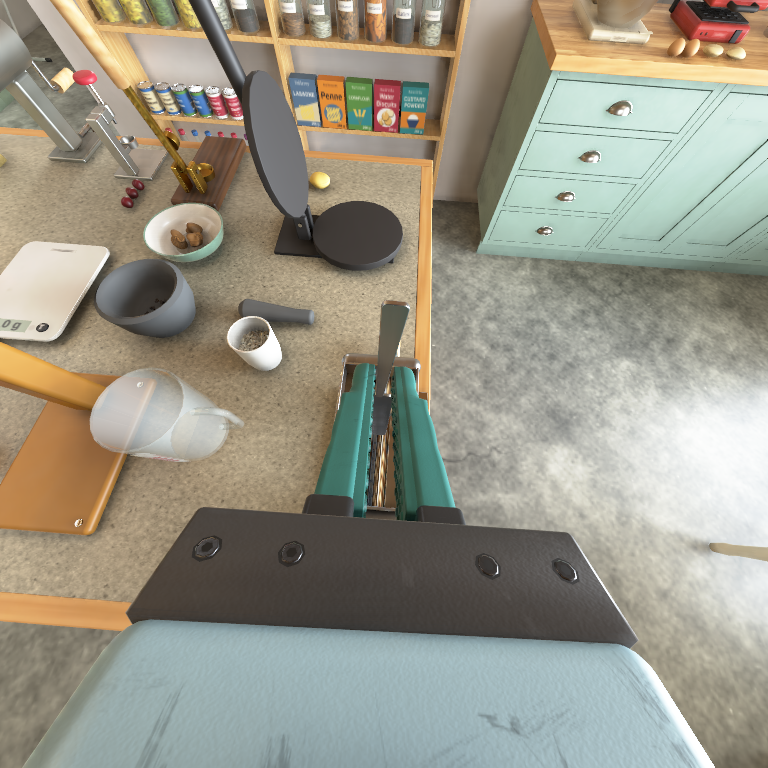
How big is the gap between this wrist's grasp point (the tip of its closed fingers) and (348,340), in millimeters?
362

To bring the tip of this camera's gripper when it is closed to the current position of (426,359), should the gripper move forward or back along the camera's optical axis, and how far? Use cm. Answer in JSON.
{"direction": "forward", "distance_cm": 33.7}

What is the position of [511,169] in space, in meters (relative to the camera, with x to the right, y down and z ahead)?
(0.616, -1.036, 1.364)

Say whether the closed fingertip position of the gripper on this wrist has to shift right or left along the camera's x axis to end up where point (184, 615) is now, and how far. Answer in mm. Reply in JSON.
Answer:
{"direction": "left", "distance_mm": 29}

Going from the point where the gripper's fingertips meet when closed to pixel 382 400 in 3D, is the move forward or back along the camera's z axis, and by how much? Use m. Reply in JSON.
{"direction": "forward", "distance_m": 0.045}

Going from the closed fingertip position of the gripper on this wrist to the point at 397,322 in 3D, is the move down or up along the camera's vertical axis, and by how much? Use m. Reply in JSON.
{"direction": "up", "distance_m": 0.023}

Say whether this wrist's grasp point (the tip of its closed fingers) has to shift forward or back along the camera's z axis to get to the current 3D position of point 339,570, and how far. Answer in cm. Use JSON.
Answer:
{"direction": "back", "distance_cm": 11.8}

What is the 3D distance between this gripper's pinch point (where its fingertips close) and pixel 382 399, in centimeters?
4.5

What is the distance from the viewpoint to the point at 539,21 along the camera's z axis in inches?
44.98

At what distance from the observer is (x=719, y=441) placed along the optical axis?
4.601 ft

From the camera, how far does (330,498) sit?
0.07 metres

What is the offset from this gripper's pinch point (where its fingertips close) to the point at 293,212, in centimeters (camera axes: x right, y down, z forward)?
(-15.9, -29.9, 33.1)

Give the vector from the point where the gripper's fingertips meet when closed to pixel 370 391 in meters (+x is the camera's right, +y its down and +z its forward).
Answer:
(-0.006, 0.007, -0.035)

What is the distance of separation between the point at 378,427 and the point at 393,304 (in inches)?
7.39

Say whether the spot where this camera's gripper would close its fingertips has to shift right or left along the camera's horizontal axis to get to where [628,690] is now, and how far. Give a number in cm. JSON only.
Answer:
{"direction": "right", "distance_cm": 3.4}

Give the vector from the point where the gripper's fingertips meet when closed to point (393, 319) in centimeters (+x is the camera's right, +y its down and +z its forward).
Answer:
(0.4, -2.4, -4.7)

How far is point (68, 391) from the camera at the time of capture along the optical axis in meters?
0.39

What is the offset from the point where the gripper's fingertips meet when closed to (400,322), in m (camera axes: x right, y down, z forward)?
(0.008, -0.023, -0.045)
